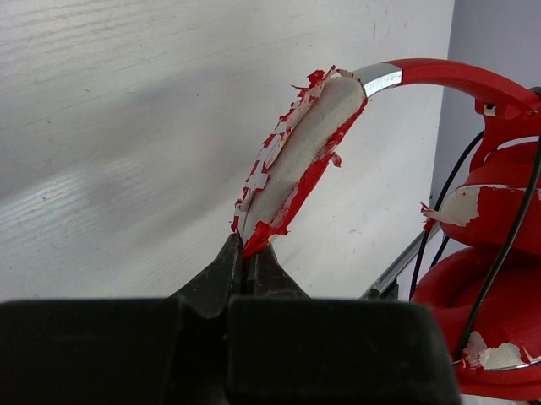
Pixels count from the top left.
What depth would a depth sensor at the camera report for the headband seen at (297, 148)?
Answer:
11.1 cm.
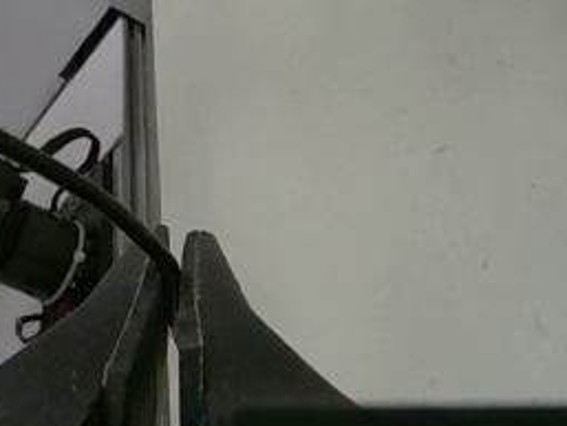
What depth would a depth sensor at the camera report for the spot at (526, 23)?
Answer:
37.2 cm.
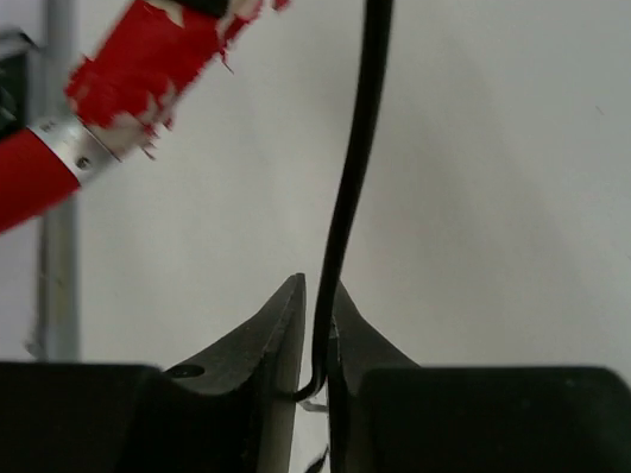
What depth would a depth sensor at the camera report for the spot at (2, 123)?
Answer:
54.0 cm.
